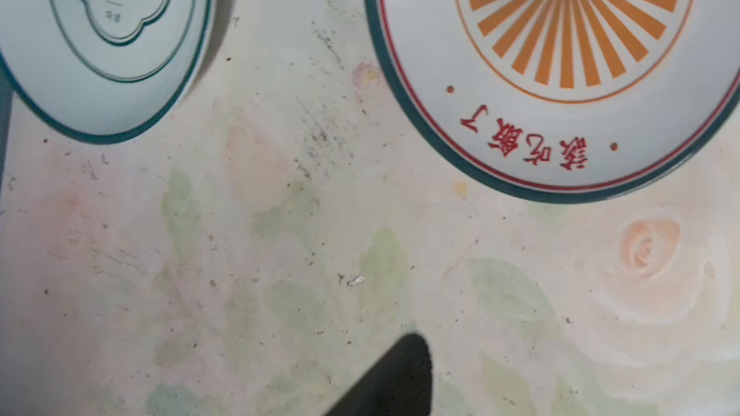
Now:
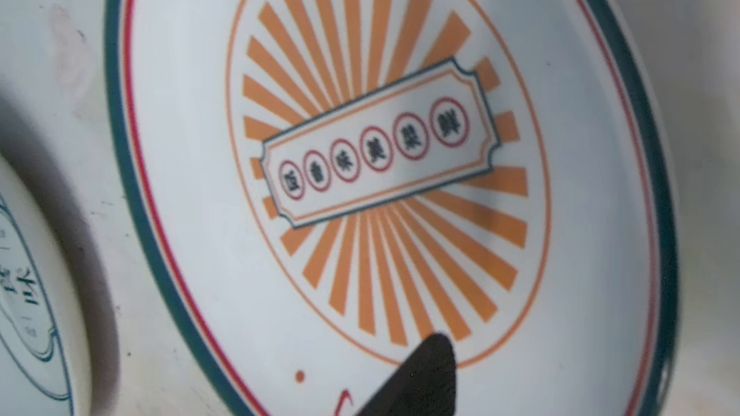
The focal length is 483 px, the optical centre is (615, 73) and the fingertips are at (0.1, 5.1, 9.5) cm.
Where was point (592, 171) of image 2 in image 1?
[717, 9]
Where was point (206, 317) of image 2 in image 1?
[393, 37]
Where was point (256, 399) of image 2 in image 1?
[418, 98]
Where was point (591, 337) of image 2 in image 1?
[683, 95]
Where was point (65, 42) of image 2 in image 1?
out of view
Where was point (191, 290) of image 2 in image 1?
[388, 15]
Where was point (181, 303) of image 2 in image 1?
[378, 23]
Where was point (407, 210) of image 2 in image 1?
[587, 1]
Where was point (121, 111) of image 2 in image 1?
out of view
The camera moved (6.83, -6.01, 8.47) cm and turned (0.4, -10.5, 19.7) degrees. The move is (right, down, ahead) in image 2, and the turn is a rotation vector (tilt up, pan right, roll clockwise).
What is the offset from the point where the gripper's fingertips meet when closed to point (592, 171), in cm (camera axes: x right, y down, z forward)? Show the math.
In image 1: (717, 9)
Lens distortion: small
Without the rotation = (717, 9) rotated by (-0.4, 10.5, -19.7) degrees = (783, -39)
Parallax in y = -39 − 171 = -210 px
Pixels from centre = -39 − 73 = -112 px
Depth = (focal length × move down − pixels from centre × move ahead) / parallax = (483 × (-6.01) − (-112) × 8.47) / (-210) = (-2902.83 − (-948.64)) / (-210) = -1954.19 / (-210) = 9.3 cm
Right of the camera = (x − centre x) × depth / focal length = (592 − 615) × 9.3 / 483 = -0.4 cm
Down from the camera = (y − centre y) × depth / focal length = (171 − 73) × 9.3 / 483 = 1.9 cm
Offset = (right, down, depth) − fingertips = (-0.4, 1.9, 9.3) − (0.1, 5.1, 9.5) = (-0.5, -3.2, -0.2) cm
If I closed now, would that point be between the fingertips? no
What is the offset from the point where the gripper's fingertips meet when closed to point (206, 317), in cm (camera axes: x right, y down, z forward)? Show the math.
In image 1: (393, 37)
Lens distortion: small
Without the rotation = (393, 37) rotated by (-0.4, 10.5, -19.7) degrees = (493, 100)
Parallax in x = 493 − 206 = 287 px
Pixels from centre = 493 − 615 = -122 px
Depth = (focal length × move right − pixels from centre × move ahead) / parallax = (483 × 6.83 − (-122) × 8.47) / 287 = (3298.89 − (-1033.34)) / 287 = 4332.23 / 287 = 15.1 cm
Right of the camera ≈ -12.9 cm
Down from the camera ≈ 7.1 cm
Offset = (right, down, depth) − fingertips = (-12.9, 7.1, 15.1) − (0.1, 5.1, 9.5) = (-13.0, 2.0, 5.6) cm
If I closed now, would that point be between the fingertips? no
